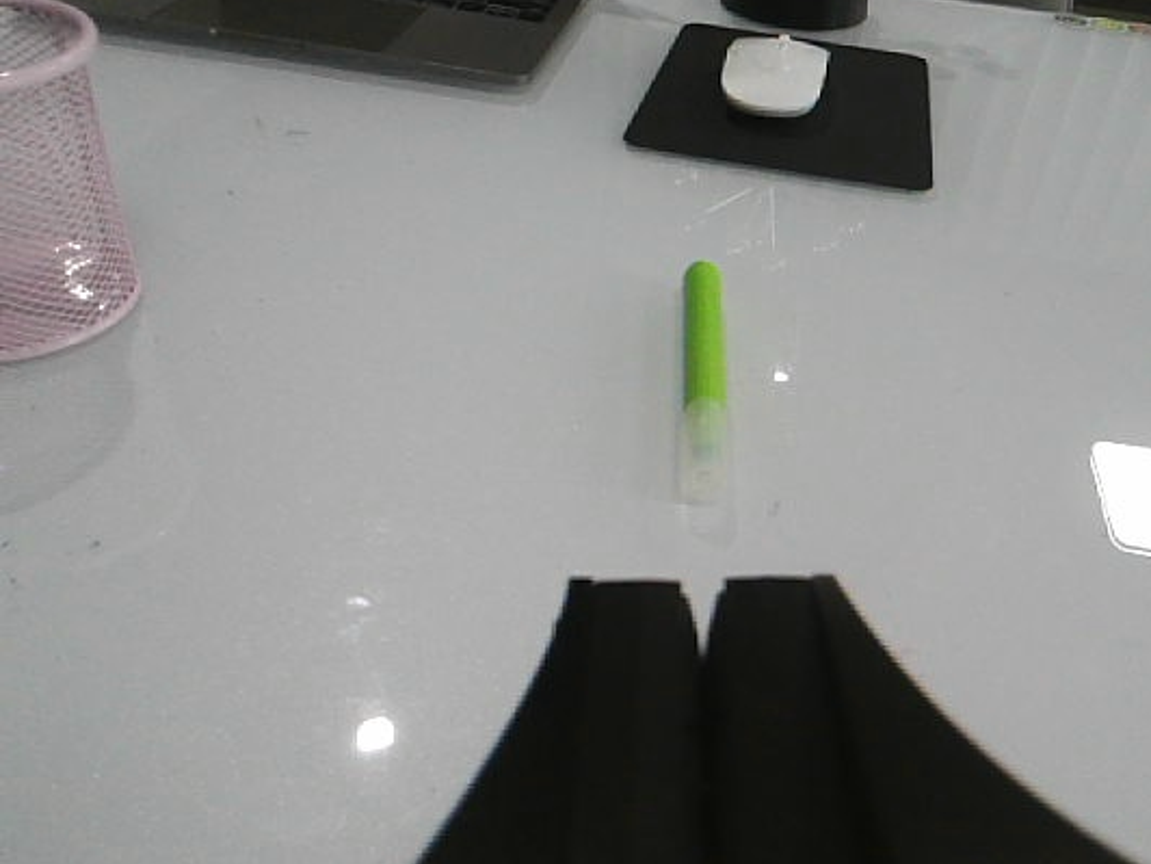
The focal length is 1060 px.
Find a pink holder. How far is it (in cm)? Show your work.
Location: (70, 282)
Opposite edges: (69, 7), (69, 345)
Size in the image = 345 - 7 = 338 px
Actual size ≈ 11.6 cm
Depth = focal length · actual size / size in the image = 1060 · 11.6 / 338 = 36.4 cm
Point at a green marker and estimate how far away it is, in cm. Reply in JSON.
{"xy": [704, 449], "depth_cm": 36.2}
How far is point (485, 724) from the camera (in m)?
0.27
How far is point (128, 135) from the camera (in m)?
0.51
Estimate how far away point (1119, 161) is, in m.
0.61
